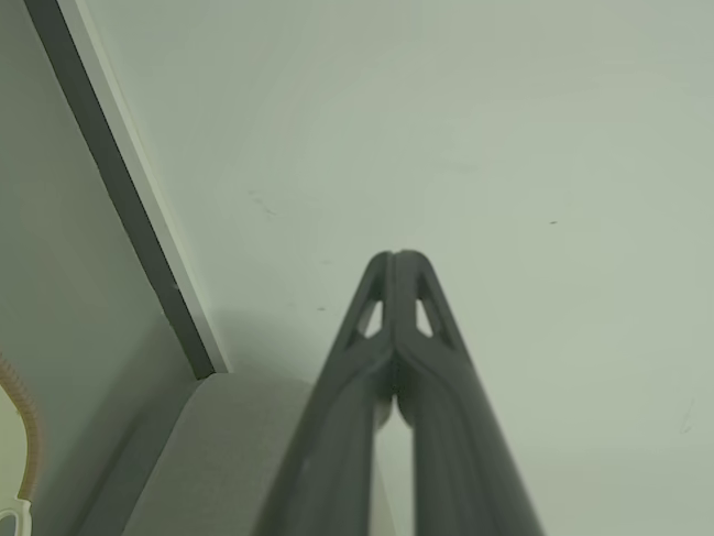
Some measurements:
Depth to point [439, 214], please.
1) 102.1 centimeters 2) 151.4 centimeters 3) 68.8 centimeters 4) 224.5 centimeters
3) 68.8 centimeters
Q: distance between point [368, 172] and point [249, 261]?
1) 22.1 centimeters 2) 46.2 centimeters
1) 22.1 centimeters
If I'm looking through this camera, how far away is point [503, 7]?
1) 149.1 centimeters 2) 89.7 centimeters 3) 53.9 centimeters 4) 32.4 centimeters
3) 53.9 centimeters
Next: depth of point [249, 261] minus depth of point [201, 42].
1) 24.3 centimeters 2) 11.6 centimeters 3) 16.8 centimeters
3) 16.8 centimeters
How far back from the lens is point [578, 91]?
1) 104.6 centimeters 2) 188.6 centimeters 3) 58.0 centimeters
3) 58.0 centimeters
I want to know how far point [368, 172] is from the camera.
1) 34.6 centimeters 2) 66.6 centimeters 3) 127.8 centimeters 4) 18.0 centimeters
2) 66.6 centimeters
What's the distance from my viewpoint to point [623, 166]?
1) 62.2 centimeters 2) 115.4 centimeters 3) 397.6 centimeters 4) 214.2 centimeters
1) 62.2 centimeters
